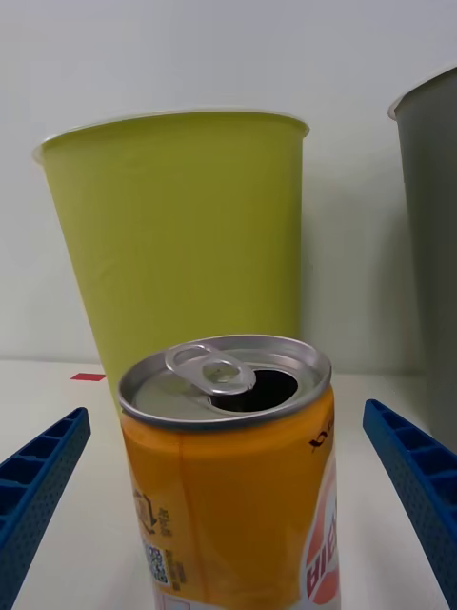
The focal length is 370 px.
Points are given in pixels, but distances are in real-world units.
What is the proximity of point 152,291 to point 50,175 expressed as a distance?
100 millimetres

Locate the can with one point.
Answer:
[234, 477]

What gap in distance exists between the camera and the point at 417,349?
37.8cm

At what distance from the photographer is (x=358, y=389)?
1.190 feet

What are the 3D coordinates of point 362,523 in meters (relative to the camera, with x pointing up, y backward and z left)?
(-0.121, -0.205, -0.075)

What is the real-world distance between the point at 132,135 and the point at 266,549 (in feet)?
0.628

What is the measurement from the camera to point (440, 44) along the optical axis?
0.300m

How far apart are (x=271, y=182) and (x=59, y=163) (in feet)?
0.419

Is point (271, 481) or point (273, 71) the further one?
point (273, 71)

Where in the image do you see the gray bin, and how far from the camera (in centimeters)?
[433,220], 21.1 centimeters

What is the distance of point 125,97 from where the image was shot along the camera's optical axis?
39.2 centimetres

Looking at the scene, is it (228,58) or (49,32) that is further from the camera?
(49,32)

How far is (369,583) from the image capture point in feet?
0.563

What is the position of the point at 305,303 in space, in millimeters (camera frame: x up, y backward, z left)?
(2, -402, -84)

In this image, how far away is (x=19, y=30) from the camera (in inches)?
15.91

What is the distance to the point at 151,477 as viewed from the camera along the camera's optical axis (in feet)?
0.246

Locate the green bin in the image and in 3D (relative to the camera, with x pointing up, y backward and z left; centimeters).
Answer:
(186,238), at (3.9, -21.8, 2.4)

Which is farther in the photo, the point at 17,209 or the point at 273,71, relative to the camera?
the point at 17,209

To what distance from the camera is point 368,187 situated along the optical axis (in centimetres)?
34.8

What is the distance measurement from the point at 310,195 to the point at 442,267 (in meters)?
0.182
